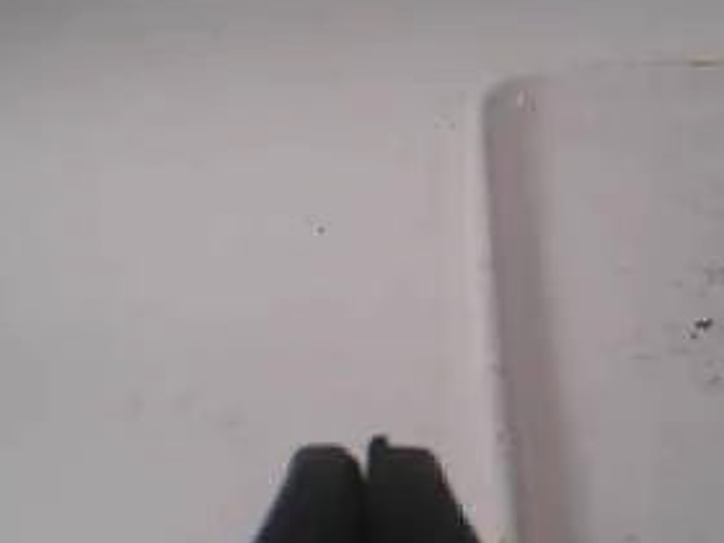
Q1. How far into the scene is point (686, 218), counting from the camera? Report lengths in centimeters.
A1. 40.4 centimetres

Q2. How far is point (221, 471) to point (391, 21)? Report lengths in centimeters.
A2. 24.6 centimetres

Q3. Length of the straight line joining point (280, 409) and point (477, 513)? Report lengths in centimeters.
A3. 6.3 centimetres

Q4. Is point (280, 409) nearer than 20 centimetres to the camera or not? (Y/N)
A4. N

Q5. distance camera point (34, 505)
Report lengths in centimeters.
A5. 32.5 centimetres

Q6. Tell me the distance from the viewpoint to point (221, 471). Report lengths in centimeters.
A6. 33.2 centimetres

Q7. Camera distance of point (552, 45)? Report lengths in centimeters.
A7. 49.6 centimetres

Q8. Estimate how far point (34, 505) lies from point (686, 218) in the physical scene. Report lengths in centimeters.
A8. 21.5 centimetres

